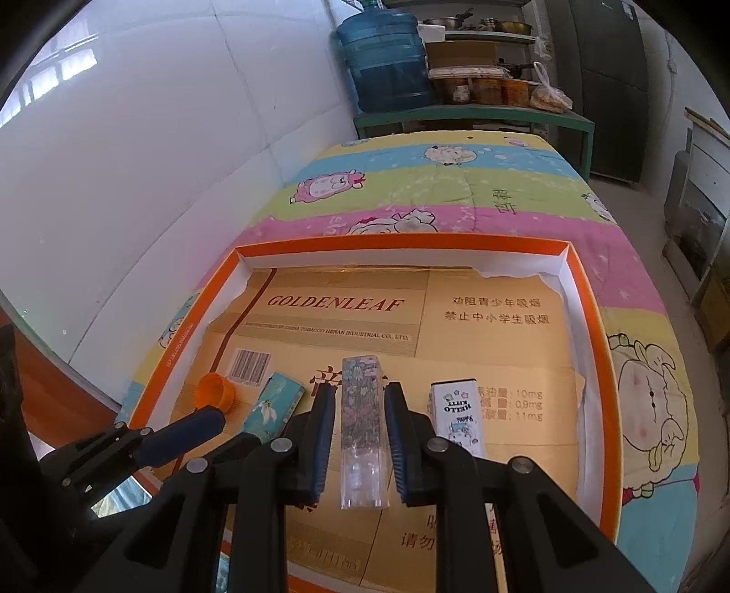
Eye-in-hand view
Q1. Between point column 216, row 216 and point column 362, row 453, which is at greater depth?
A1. point column 216, row 216

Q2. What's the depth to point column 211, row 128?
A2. about 285 mm

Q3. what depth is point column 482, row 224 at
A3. about 246 mm

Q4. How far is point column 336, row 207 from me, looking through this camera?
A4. about 330 mm

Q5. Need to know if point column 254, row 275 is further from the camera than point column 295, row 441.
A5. yep

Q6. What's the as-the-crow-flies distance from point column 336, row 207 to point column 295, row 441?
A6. about 306 mm

